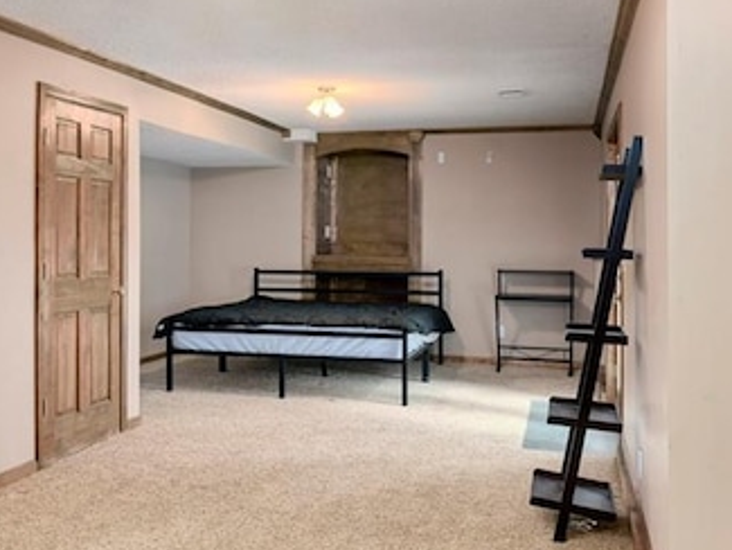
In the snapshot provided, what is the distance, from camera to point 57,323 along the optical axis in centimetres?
415

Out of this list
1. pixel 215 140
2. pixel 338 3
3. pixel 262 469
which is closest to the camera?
pixel 338 3

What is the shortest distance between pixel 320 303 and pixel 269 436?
283 cm

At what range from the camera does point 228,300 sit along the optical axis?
8.28 m

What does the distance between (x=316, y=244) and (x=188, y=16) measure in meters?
4.59

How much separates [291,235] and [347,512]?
4841mm

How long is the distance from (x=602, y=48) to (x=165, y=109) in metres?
2.75

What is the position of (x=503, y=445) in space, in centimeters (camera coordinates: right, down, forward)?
(79, 99, 472)

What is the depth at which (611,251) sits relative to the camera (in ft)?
10.4

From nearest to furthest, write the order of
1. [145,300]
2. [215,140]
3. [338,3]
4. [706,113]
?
[706,113], [338,3], [215,140], [145,300]

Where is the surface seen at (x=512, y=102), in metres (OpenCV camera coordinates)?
(1.09, -1.30, 6.03)

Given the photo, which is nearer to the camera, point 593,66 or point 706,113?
point 706,113

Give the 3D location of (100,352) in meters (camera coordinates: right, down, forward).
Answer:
(-1.56, 0.45, 4.55)

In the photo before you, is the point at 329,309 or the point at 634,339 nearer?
the point at 634,339

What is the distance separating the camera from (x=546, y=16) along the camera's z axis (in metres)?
3.71

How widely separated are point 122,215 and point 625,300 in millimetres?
2913

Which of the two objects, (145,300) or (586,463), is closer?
(586,463)

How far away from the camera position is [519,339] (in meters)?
7.65

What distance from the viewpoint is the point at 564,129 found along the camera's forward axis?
7.46 meters

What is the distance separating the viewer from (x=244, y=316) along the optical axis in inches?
246

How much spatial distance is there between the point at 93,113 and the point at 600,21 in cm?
274

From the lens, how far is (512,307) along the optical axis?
25.1 ft

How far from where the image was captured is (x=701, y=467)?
2.28 metres
